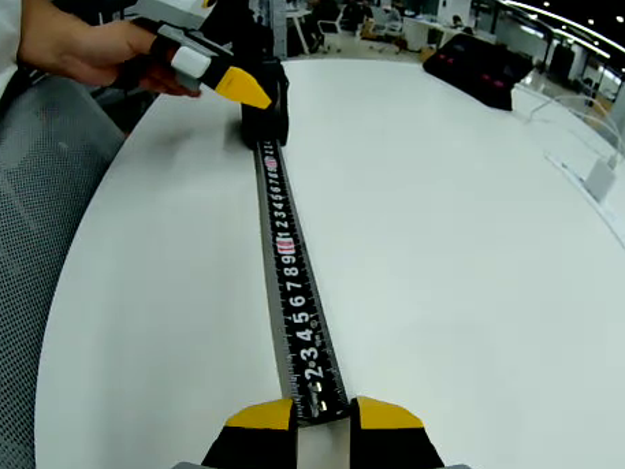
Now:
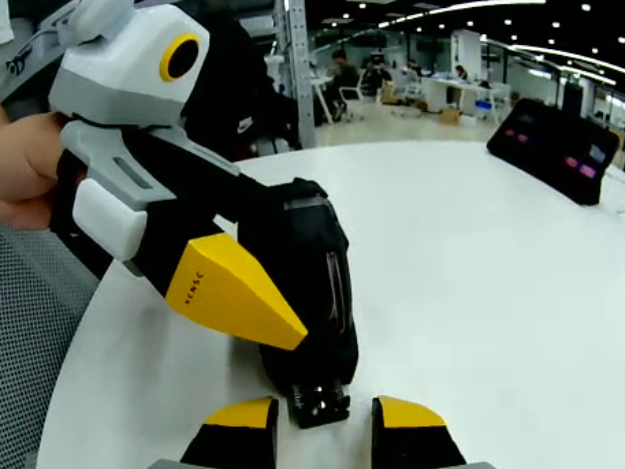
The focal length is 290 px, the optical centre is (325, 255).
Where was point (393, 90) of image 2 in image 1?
[372, 27]
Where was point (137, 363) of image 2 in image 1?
[166, 156]
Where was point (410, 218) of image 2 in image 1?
[341, 94]
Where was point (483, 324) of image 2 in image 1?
[370, 134]
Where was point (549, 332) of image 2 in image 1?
[416, 144]
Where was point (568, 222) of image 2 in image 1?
[468, 111]
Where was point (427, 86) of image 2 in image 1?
[408, 26]
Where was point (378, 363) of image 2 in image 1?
[304, 141]
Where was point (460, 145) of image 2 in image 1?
[402, 65]
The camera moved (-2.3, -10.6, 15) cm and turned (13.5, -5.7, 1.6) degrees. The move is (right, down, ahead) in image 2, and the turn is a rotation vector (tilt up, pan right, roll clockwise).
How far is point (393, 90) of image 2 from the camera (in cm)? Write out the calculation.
Match in image 1: (372, 27)
Lens distortion: too large to triangulate
Depth ≈ 421.9 cm
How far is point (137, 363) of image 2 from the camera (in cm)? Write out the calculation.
Match in image 1: (166, 156)
Lens distortion: too large to triangulate
Depth ≈ 15.1 cm
